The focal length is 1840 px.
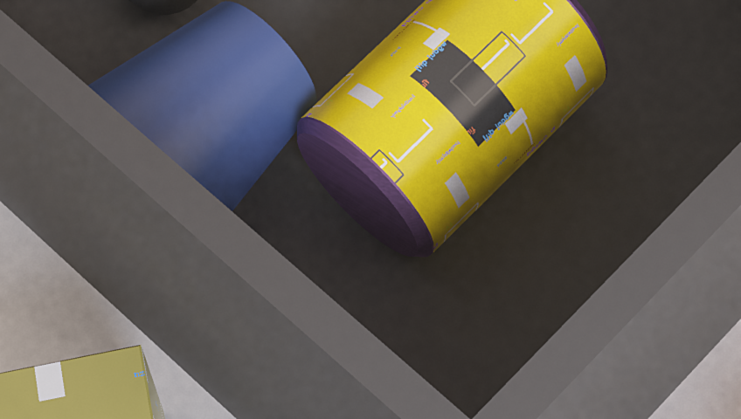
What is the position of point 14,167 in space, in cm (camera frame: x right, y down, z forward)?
(-13.5, -1.6, 69.9)

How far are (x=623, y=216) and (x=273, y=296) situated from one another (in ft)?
0.781

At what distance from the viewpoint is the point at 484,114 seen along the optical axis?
701 mm

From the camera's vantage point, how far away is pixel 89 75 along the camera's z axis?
0.791 metres

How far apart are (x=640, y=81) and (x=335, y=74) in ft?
0.429

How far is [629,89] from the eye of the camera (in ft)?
2.573

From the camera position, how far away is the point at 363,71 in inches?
28.10

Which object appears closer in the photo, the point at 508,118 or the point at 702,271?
the point at 702,271

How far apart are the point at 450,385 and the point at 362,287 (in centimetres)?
5.5

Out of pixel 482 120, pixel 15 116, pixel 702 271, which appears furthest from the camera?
pixel 482 120

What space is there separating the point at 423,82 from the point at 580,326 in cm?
17.1

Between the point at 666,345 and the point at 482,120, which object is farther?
the point at 482,120

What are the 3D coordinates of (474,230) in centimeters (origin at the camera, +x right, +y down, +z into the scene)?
(4.3, 0.9, 75.6)

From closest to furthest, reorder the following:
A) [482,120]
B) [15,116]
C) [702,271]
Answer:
[702,271]
[15,116]
[482,120]

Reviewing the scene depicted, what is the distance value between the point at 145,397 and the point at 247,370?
0.038m

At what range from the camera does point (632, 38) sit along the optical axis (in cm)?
79.5

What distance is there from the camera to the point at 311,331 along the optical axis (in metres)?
0.557

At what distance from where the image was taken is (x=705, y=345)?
2.337 ft

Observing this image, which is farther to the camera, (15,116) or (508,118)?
(508,118)

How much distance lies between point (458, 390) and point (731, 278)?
0.126m

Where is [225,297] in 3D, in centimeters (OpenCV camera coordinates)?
(-4.7, 2.9, 59.8)

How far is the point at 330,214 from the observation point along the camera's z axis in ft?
2.494

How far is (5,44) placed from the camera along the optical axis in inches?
23.76
